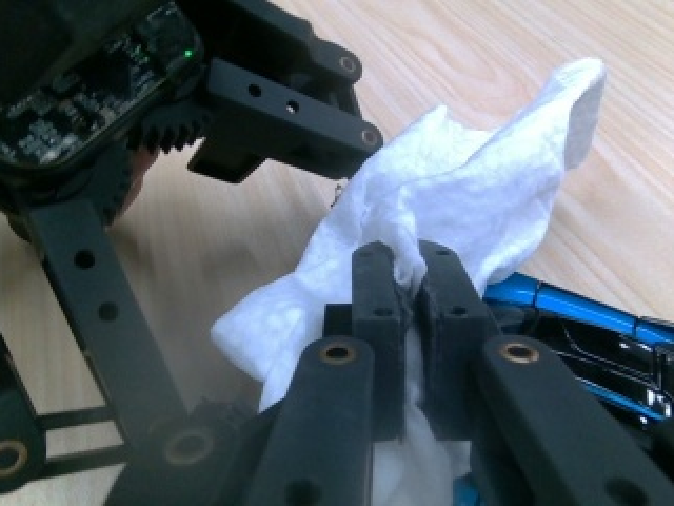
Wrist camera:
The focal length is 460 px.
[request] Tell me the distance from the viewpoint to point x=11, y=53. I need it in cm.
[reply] I'd say 6.0 cm.
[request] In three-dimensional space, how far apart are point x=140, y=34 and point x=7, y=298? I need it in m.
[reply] Roughly 0.119 m.
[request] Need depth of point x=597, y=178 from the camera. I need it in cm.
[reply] Approximately 17.0 cm.
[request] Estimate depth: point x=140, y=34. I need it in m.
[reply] I'd estimate 0.090 m.
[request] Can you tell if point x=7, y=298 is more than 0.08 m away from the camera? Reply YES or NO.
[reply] YES
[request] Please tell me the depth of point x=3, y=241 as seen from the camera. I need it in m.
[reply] 0.179 m or so.
